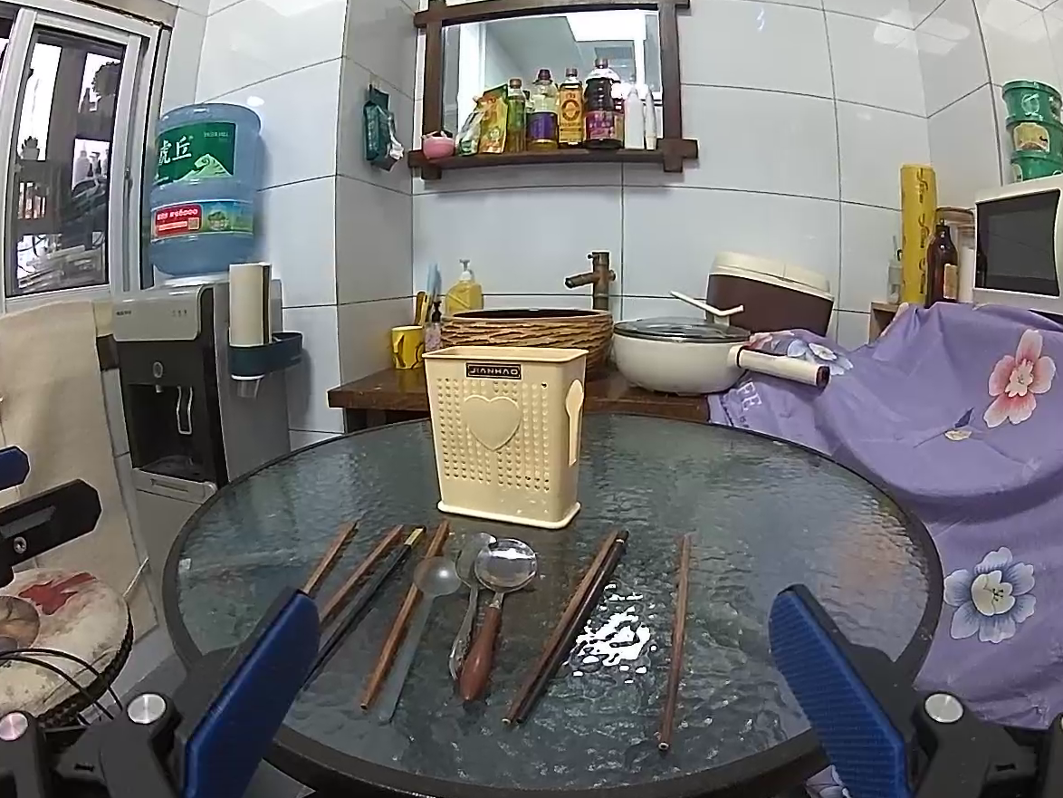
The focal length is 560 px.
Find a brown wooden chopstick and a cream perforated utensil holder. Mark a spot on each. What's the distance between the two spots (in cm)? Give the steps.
Brown wooden chopstick: at (438, 539), depth ≈ 47.5 cm
Cream perforated utensil holder: at (503, 408), depth ≈ 49.7 cm
Gap in the image plane ≈ 12.7 cm
Depth gap = 49.7 − 47.5 = 2.2 cm
Straight-line distance = √(gap in the image plane² + depth gap²) = √(12.7² + 2.2²) = 12.9 cm
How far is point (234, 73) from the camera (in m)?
1.082
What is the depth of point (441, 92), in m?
1.382
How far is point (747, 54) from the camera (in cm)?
120.5
